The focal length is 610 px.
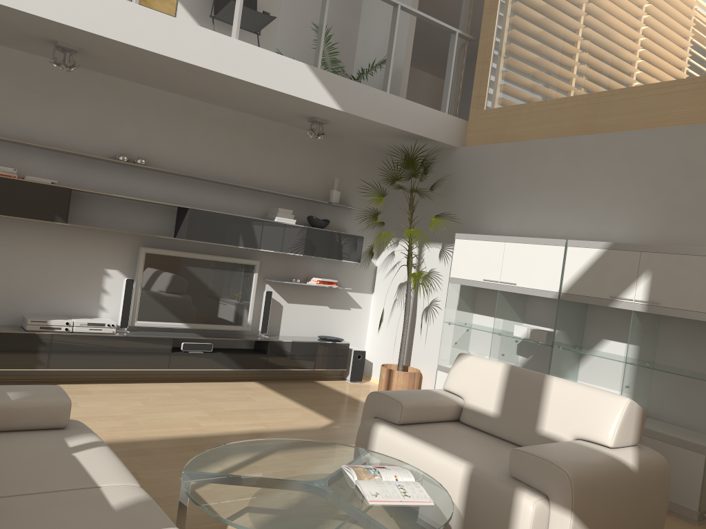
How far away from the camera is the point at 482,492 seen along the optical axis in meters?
2.93

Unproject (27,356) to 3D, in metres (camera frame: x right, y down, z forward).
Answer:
(-2.61, 0.74, 4.90)

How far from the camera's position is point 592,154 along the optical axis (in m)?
5.16

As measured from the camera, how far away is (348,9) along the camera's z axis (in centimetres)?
809

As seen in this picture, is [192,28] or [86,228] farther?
[86,228]

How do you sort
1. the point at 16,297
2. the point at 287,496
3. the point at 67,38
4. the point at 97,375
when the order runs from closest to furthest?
the point at 287,496
the point at 67,38
the point at 16,297
the point at 97,375

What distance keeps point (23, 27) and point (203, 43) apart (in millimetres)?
1246

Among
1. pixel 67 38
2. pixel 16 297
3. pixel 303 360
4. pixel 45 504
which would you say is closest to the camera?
pixel 45 504

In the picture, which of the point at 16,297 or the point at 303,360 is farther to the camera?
the point at 303,360

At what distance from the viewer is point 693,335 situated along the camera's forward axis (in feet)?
14.3

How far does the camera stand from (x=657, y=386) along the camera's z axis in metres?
4.53

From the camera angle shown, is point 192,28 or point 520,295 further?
point 520,295

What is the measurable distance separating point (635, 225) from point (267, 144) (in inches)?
141

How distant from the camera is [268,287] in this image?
6.48 m

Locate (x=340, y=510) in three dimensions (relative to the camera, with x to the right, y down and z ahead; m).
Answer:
(-0.05, 0.99, 2.45)

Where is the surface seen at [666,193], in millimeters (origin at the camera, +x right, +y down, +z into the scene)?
(2370, -534, 4624)

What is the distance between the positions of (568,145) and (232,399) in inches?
146

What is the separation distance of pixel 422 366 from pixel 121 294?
3113 millimetres

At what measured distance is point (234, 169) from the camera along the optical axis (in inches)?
242

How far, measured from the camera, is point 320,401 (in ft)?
19.1

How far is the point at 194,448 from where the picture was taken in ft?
13.3

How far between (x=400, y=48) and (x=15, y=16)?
451 centimetres

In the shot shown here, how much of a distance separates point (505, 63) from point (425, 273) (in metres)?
2.28
